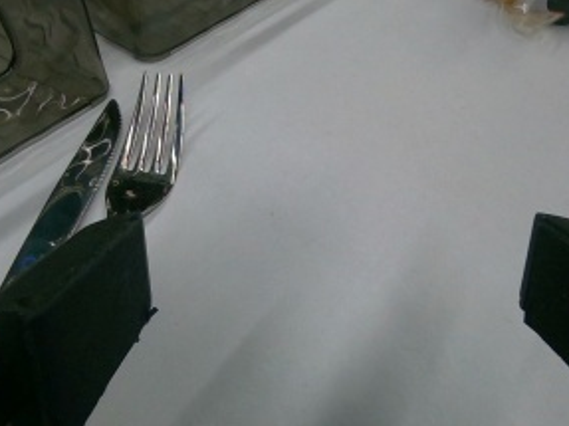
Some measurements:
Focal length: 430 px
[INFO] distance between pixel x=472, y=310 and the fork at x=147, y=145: 14.0 centimetres
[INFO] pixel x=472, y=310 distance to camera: 14.4 centimetres
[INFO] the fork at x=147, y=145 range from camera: 18.0 centimetres
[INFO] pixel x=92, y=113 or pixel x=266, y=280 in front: Pixel x=266, y=280
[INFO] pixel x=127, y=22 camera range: 20.0 centimetres
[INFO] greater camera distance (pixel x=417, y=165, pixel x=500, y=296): Pixel x=417, y=165
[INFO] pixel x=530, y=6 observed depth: 27.8 centimetres
